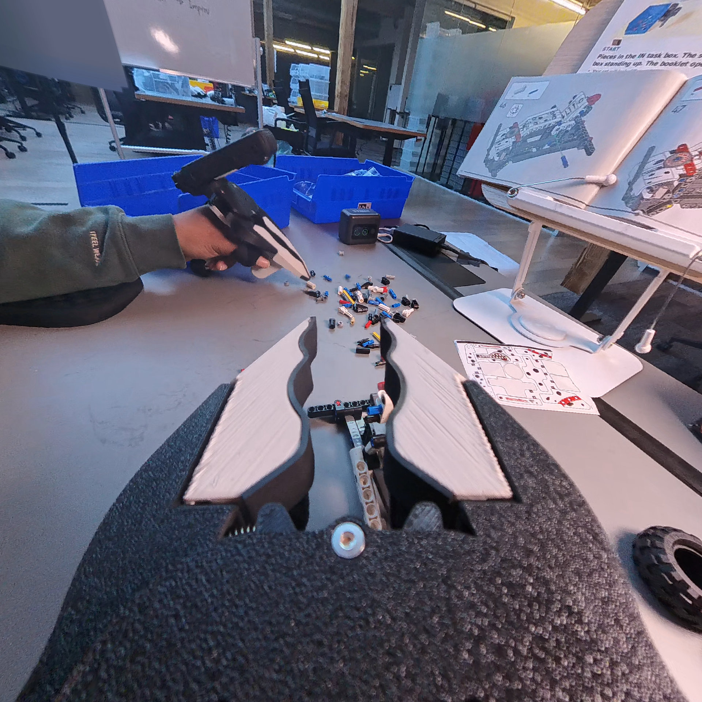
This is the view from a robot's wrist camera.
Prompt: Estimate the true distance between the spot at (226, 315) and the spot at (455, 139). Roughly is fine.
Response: 589 cm

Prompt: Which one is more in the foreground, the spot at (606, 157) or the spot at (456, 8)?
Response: The spot at (606, 157) is nearer the lens.

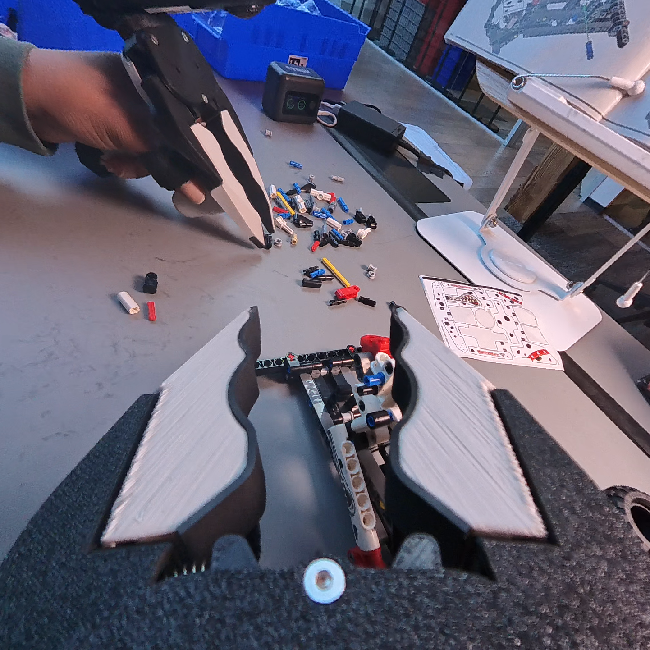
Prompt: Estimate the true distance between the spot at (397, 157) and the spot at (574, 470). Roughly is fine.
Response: 61 cm

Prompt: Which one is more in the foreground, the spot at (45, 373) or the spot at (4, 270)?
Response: The spot at (45, 373) is nearer the lens.

